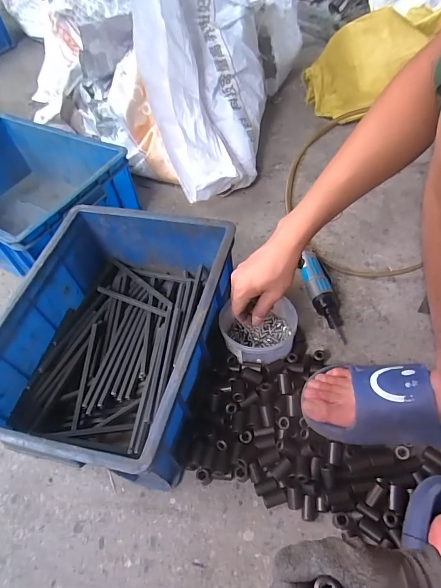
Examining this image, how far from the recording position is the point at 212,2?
2.974 feet

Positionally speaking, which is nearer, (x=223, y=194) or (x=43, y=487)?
(x=43, y=487)

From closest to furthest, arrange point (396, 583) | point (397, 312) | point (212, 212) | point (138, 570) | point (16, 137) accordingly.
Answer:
point (396, 583), point (138, 570), point (397, 312), point (212, 212), point (16, 137)

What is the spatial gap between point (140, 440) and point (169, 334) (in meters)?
0.181

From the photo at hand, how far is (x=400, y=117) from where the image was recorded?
16.75 inches

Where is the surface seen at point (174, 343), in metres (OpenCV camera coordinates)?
(-0.072, 0.084, 0.588)

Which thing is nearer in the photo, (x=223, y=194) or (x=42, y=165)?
(x=223, y=194)

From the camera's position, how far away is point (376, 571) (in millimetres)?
237

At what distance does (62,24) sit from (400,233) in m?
0.943

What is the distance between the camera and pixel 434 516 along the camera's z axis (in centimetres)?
39.4

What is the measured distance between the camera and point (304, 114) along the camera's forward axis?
1.108 m

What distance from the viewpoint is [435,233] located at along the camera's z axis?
0.240 m

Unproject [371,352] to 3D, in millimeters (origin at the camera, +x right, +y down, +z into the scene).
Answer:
(252, 103, 592)

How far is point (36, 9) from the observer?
1610mm

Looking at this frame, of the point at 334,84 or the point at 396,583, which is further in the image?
the point at 334,84

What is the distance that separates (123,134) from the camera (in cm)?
91.9

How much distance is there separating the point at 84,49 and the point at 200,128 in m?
0.367

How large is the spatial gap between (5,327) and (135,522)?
33.3 centimetres

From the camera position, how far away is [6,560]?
1.517ft

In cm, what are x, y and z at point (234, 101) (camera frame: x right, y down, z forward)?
(3.6, -43.2, 90.3)

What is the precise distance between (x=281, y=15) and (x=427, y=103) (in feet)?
2.793

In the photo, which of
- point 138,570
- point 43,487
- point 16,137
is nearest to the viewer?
point 138,570

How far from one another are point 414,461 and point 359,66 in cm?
106.9
